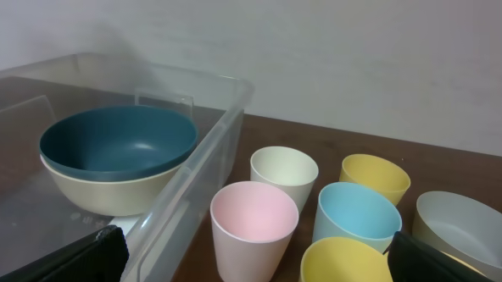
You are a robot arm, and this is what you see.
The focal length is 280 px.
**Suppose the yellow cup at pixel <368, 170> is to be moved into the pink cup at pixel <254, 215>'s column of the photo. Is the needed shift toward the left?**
yes

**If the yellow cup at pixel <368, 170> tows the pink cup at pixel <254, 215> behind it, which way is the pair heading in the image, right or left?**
right

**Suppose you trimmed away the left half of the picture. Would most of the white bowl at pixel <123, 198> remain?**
no

